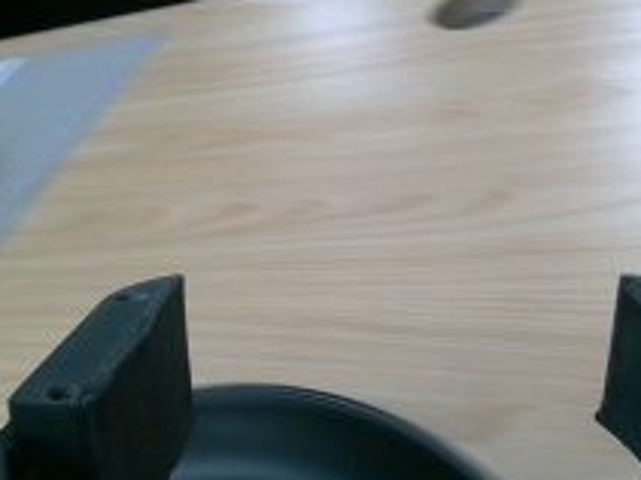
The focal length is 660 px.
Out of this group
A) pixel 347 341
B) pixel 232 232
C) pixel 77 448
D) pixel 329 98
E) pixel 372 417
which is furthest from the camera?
pixel 329 98

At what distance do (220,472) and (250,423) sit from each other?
0.019m

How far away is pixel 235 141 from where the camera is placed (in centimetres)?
36.1

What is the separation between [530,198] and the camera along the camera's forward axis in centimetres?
25.5

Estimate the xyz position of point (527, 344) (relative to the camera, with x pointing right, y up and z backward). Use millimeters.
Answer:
(67, -34, -209)

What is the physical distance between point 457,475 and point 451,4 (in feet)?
1.038

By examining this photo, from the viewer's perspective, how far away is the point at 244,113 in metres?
0.380

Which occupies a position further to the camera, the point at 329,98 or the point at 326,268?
the point at 329,98

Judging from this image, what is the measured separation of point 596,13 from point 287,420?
0.894ft

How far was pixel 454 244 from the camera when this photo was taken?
0.251 meters

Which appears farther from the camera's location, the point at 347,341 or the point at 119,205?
the point at 119,205

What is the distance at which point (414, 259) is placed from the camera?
9.95 inches

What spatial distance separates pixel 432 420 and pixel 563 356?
0.149 feet

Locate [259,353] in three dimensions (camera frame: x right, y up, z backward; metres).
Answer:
(-0.022, -0.042, -0.244)

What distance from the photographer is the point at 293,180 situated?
1.040 ft

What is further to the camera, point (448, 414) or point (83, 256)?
point (83, 256)

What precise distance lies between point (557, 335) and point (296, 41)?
11.22 inches

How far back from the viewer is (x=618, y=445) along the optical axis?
176 mm

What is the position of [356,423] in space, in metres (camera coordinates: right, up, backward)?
(0.009, -0.047, -0.166)

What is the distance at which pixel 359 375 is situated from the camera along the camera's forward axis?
22.2 cm

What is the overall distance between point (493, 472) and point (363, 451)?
43 mm

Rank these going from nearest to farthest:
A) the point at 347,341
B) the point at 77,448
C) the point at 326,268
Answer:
the point at 77,448
the point at 347,341
the point at 326,268

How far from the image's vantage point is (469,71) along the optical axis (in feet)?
1.099
